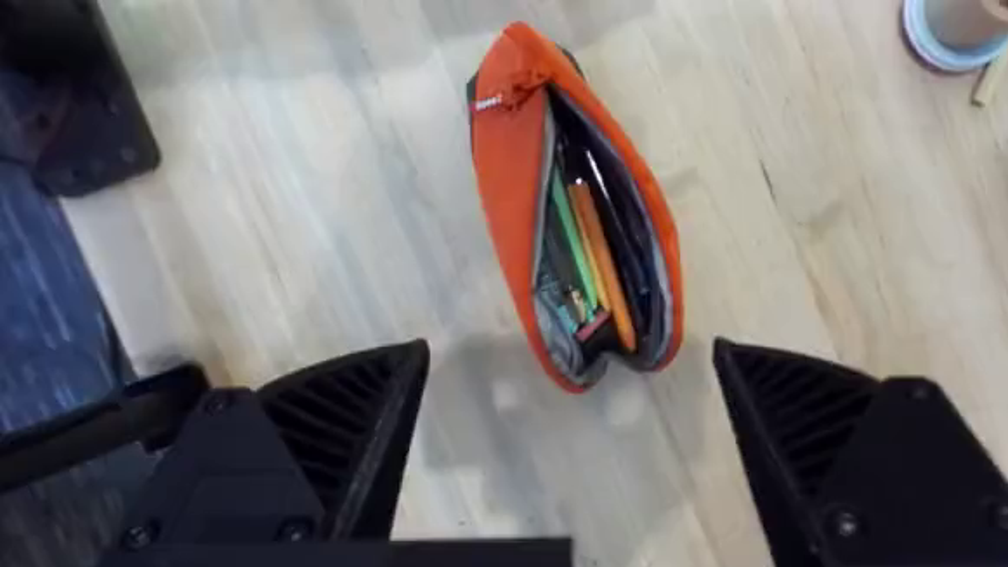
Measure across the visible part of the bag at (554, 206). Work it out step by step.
True size ≈ 9.7 cm
Endpoints: (489, 229), (650, 175)
Apparent size = √((650 − 489)² + (229 − 175)²) = 170 px
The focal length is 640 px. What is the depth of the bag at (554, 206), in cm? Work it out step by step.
Depth = focal length × true size / apparent size = 640 × 9.7 / 170 = 36.5 cm
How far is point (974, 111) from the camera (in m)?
0.461
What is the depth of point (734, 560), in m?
0.454
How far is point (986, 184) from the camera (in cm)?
46.3
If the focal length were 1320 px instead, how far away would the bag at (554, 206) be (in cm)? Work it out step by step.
Depth = focal length × true size / apparent size = 1320 × 9.7 / 170 = 75.3 cm
